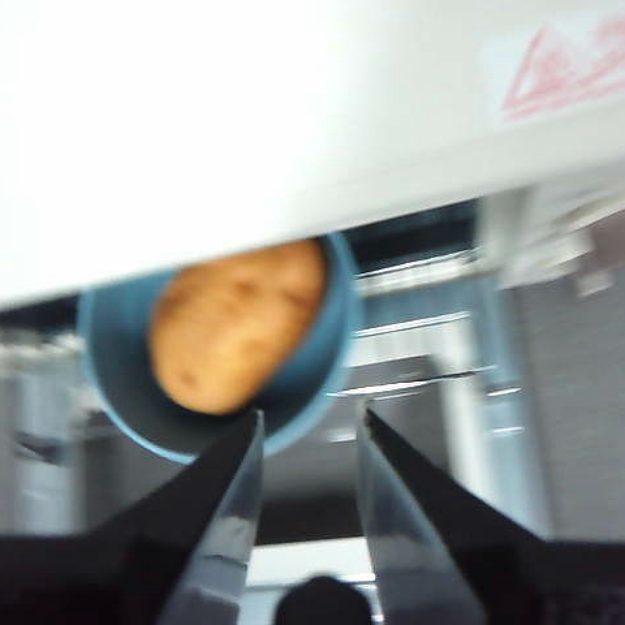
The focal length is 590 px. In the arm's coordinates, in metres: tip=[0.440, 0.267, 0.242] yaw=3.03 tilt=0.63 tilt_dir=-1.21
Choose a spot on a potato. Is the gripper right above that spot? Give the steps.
Potato: at (235, 324)
Where the gripper would land: (434, 422)
Gap right in the picture ≈ -0.063 m
Gap up in the picture ≈ 0.039 m
Picture right, in the arm's axes = (cos(yaw), sin(yaw)) = (cos(3.03), sin(3.03)) = (-0.994, 0.111)
Picture up, in the arm's axes = (-sin(yaw), cos(yaw)) = (-0.111, -0.994)
Move = gap right · picture right + gap up · picture up = -0.063 · (-0.994, 0.111) + 0.039 · (-0.111, -0.994) = (0.058, -0.046) m
New position = tip + move = (0.440, 0.267) + (0.058, -0.046) = (0.498, 0.221) m
Distance to move = √(0.058² + (-0.046)²) = 0.074 m
Lined up (within 0.02 m)? 0.074 ≥ 0.02, so no
